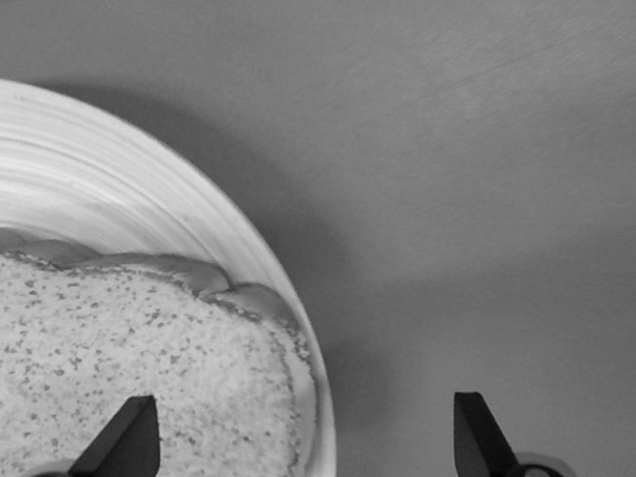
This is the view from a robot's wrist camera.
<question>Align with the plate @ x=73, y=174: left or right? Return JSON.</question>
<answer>{"value": "left"}</answer>
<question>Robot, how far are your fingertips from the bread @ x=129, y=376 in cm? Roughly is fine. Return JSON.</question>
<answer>{"value_cm": 7}</answer>
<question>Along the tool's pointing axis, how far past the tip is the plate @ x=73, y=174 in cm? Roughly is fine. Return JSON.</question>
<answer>{"value_cm": 5}</answer>
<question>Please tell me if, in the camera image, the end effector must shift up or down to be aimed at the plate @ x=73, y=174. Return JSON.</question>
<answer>{"value": "up"}</answer>
